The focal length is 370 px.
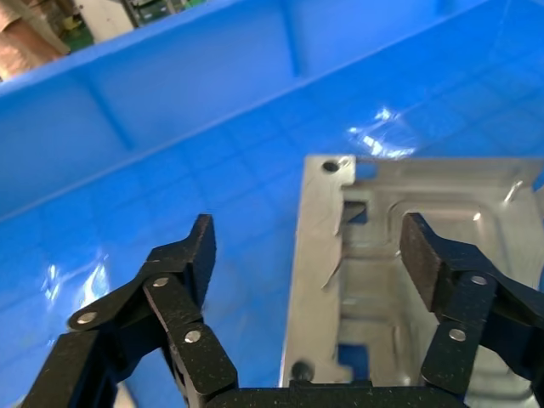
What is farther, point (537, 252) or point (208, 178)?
point (208, 178)

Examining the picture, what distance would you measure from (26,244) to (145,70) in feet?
0.585

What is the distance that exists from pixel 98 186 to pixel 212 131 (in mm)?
117

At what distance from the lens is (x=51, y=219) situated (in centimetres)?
32.9

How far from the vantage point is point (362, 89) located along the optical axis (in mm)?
360

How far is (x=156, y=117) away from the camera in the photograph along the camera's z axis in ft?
1.099

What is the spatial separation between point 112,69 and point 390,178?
0.745 ft

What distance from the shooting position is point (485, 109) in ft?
1.028

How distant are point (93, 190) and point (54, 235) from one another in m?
0.050

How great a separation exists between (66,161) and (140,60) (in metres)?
0.112

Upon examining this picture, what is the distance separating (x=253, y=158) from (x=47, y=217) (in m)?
0.191

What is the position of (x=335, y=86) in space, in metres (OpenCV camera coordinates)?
(0.064, -0.118, 0.371)

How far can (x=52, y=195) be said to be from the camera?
0.342 meters

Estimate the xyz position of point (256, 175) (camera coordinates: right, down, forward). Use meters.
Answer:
(-0.013, -0.024, 0.316)

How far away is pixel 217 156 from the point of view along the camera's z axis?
0.339m

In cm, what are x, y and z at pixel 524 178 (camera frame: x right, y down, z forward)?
(16.8, -1.7, 23.9)

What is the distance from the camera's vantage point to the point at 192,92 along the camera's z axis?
0.334 meters

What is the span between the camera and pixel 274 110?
0.364 metres

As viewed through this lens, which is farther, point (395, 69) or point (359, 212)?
point (395, 69)

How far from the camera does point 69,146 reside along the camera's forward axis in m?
0.318

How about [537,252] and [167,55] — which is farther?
[167,55]
